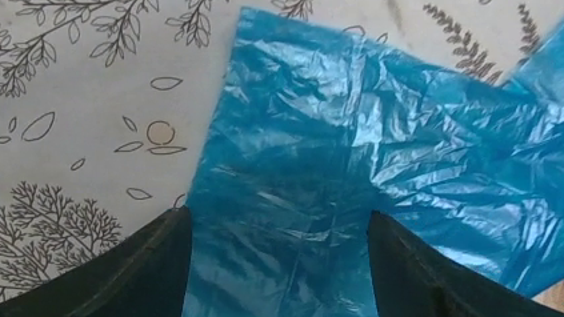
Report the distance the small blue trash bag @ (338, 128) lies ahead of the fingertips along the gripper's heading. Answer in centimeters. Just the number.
2.2
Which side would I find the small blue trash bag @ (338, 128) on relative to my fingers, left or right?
right
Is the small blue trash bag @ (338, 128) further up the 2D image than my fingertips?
yes
